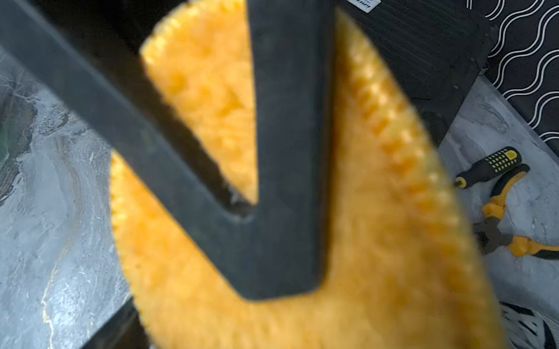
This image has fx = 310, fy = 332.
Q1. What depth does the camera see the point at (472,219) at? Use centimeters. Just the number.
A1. 38.7

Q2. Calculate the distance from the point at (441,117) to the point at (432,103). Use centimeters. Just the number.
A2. 2.0

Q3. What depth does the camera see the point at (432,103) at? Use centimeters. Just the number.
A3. 36.1

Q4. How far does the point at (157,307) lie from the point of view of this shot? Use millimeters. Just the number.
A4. 70

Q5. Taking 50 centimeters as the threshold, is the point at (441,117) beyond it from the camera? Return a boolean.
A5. False

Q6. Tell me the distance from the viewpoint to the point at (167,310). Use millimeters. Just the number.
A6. 69

